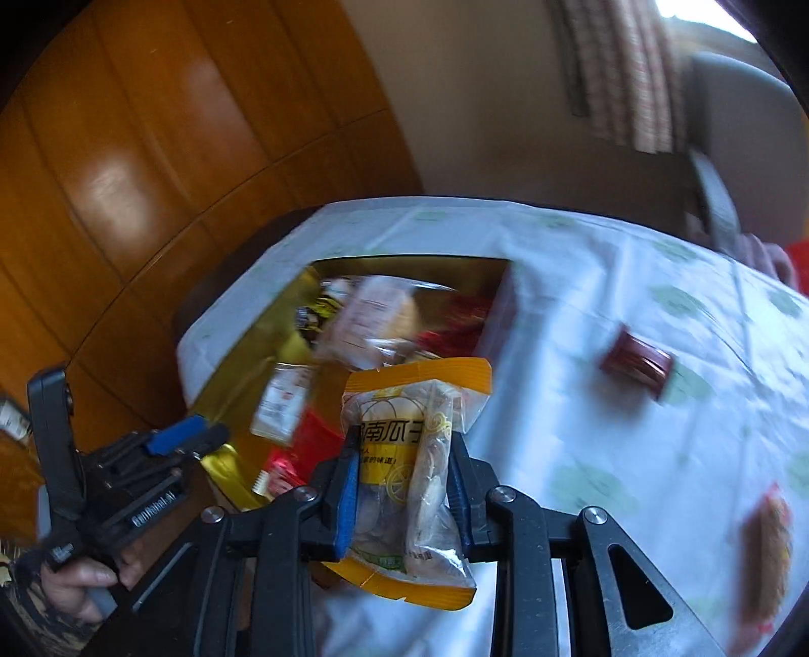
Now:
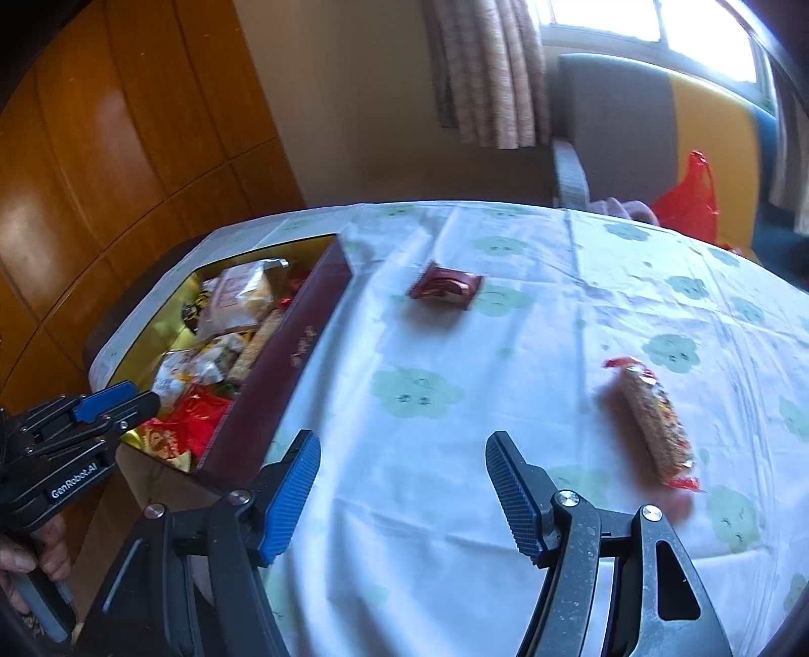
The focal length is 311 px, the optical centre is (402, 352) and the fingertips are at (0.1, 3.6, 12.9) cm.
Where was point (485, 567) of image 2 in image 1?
out of view
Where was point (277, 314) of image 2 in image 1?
[431, 358]
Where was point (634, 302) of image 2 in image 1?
[788, 407]
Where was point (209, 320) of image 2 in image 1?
[339, 348]
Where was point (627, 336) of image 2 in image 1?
[776, 451]
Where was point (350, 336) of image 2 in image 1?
[526, 408]
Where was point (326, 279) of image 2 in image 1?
[499, 323]
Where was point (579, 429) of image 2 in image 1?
[719, 561]
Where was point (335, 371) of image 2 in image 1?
[509, 457]
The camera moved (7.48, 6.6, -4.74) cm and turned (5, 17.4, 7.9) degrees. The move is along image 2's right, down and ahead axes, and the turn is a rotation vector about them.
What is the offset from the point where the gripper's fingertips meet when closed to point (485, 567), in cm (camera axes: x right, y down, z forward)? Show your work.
Match in image 1: out of view, so can't triangulate
Depth by eye ≈ 13.6 cm
Right of the camera ≈ 4.5 cm
Down from the camera ≈ 11.8 cm
Offset = (right, down, depth) − fingertips = (4.5, 11.8, 13.6) − (0.1, 3.6, 12.9) = (4.4, 8.2, 0.7) cm
Between the fingers? no
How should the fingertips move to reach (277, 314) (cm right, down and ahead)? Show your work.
Match in image 1: (431, 358)
Lens distortion: small
Corrected for the turn = (431, 358) rotated by (-5, -17.4, -7.9) degrees = (338, 388)
Disparity in y = 388 − 314 = 74 px
Pixels from centre = 388 − 352 = 36 px
Depth = (focal length × move down − pixels from centre × move ahead) ÷ disparity = (311 × 6.6 − 36 × (-4.74)) ÷ 74 = (2052.6 − (-170.64)) ÷ 74 = 2223.24 ÷ 74 = 30.0 cm
Right of the camera ≈ -12.9 cm
Down from the camera ≈ -3.9 cm
Offset = (right, down, depth) − fingertips = (-12.9, -3.9, 30.0) − (0.1, 3.6, 12.9) = (-13.0, -7.5, 17.1) cm
Between the fingers? no
